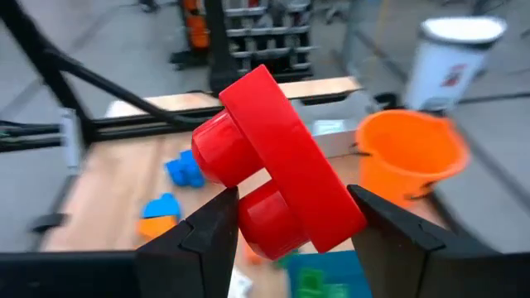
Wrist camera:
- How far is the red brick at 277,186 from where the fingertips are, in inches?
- 0.9 in.
